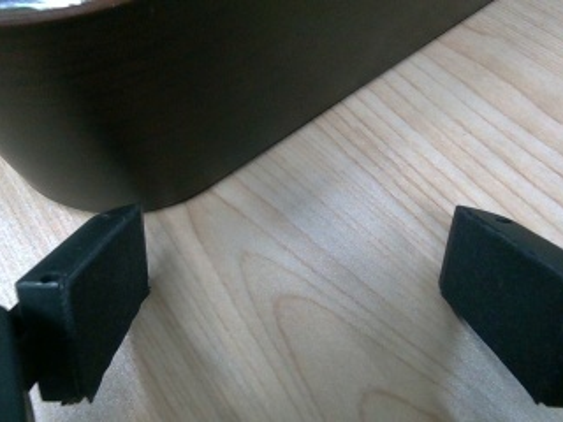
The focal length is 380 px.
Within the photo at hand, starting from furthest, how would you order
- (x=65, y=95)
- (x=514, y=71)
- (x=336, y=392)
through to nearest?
1. (x=514, y=71)
2. (x=336, y=392)
3. (x=65, y=95)

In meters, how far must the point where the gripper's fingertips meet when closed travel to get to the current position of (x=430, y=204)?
0.043

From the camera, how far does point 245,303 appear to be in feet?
0.322

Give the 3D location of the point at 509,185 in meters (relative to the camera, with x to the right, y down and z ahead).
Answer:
(0.068, -0.008, 0.120)

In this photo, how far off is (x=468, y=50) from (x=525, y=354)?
120 mm

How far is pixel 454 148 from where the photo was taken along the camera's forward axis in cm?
12.5

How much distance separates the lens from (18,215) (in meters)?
0.106

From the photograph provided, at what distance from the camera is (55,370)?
60mm

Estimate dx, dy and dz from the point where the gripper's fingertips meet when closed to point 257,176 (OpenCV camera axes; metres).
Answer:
(-0.009, -0.017, 0.004)

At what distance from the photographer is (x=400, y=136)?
0.414 ft

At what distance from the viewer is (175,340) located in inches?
3.65

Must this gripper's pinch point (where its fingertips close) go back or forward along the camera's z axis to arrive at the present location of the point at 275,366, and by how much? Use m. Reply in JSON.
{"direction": "back", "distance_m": 0.021}

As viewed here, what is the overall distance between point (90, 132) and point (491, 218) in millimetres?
83

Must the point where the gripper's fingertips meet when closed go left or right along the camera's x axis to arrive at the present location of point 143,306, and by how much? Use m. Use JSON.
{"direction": "left", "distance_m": 0.037}

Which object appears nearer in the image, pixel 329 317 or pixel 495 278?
pixel 495 278

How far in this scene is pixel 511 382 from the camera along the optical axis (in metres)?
0.094

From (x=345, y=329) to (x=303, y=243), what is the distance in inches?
0.99

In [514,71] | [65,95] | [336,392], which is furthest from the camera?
[514,71]

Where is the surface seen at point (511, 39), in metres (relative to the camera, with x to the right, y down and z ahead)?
(0.088, -0.066, 0.152)

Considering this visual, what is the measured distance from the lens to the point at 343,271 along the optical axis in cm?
10.4

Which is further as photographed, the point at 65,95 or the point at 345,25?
the point at 345,25

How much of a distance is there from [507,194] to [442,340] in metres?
0.051

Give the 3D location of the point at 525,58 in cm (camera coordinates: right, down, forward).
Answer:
(9.0, -5.6, 14.7)

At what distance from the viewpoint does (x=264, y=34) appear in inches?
3.17

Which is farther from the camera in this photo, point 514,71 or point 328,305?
point 514,71

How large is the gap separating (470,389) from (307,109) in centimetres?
8.6
